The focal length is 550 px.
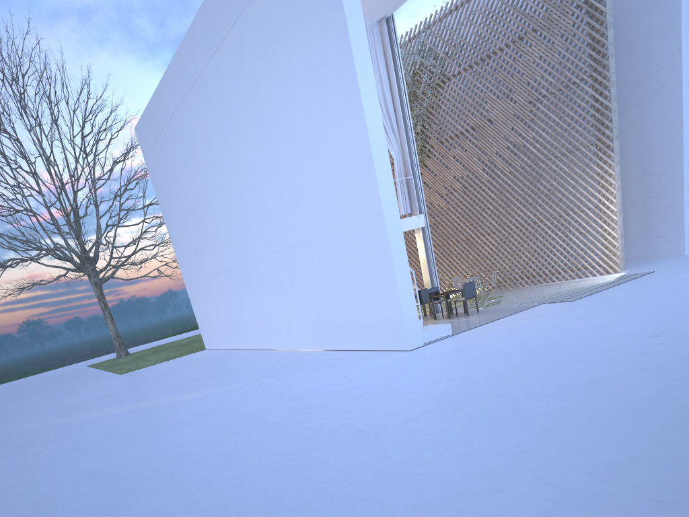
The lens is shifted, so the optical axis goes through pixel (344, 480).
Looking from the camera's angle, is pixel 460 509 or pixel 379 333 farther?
pixel 379 333

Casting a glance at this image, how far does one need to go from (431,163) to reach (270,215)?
369 centimetres

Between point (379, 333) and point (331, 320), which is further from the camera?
point (331, 320)

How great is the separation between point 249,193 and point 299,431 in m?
5.36

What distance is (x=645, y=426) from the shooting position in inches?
102

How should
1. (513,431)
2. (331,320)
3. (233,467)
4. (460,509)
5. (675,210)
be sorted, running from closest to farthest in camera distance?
(460,509)
(513,431)
(233,467)
(331,320)
(675,210)

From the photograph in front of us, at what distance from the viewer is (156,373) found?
10.2 m

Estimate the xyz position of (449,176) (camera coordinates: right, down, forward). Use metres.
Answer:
(1.77, -5.11, 9.28)

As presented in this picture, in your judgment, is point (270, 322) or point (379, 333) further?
point (270, 322)

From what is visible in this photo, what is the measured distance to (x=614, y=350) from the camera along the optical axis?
4.00 metres

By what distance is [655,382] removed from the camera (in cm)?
314

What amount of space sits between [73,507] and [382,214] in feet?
13.2

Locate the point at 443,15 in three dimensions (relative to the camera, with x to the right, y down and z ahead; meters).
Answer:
(1.49, -7.01, 8.33)

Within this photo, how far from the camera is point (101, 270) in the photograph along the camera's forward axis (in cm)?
1631

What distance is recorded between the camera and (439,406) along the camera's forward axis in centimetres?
374

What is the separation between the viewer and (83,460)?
482 cm

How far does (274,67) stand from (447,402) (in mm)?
4880

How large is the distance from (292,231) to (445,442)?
206 inches

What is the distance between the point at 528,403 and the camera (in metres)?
3.34

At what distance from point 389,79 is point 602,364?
592 centimetres

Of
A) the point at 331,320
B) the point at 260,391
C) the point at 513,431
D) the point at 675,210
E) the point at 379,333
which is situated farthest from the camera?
the point at 675,210

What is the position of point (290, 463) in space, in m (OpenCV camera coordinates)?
(-0.33, -0.11, 3.36)

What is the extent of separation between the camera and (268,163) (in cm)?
701
